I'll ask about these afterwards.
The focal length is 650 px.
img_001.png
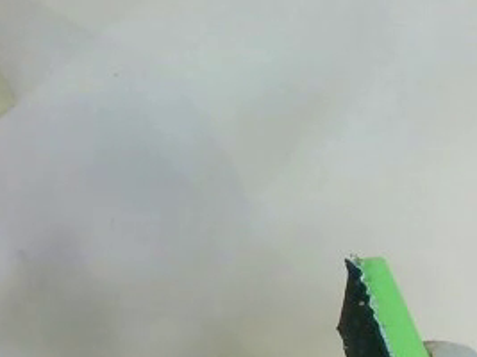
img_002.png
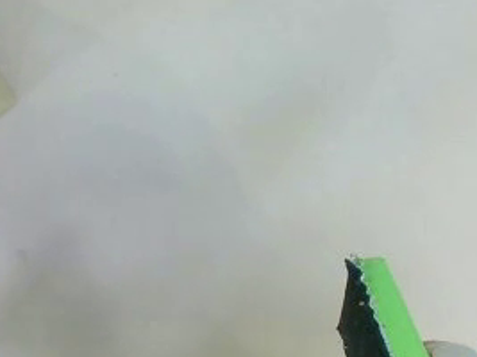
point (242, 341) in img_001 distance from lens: 24.3 cm.
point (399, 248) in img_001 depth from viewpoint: 24.3 cm.
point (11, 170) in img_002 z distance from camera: 24.1 cm.
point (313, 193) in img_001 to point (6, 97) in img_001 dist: 12.2 cm.
